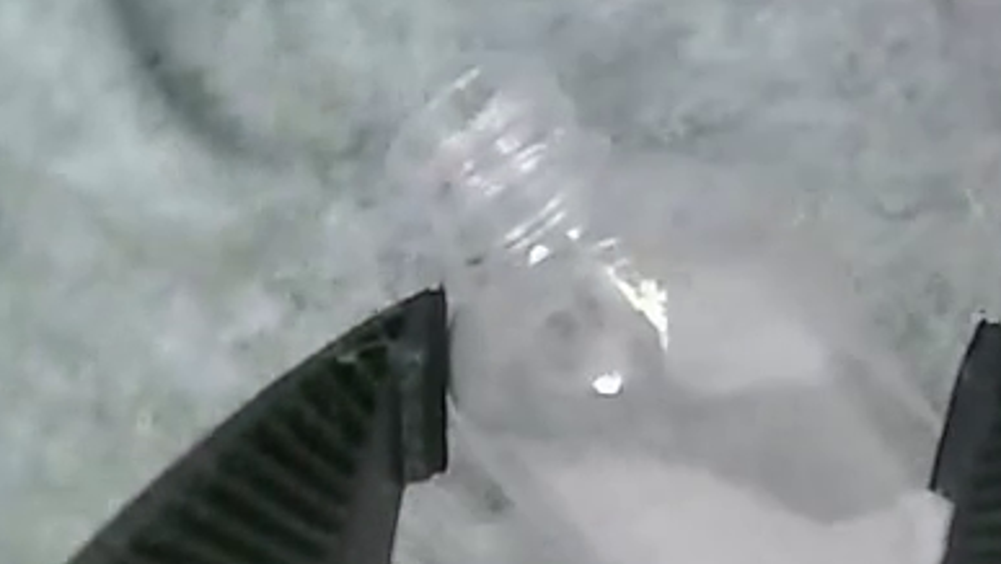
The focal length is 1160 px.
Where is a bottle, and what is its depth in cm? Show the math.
Position in the image: (673, 394)
Endpoints: (548, 534), (824, 271)
Size in pixels = √((824 − 548)² + (534 − 271)²) = 381 px
Actual size ≈ 4.8 cm
Depth = focal length × actual size / size in pixels = 1160 × 4.8 / 381 = 14.6 cm
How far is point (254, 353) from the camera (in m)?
0.142
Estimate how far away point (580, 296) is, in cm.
13.3
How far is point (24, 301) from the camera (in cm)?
13.6
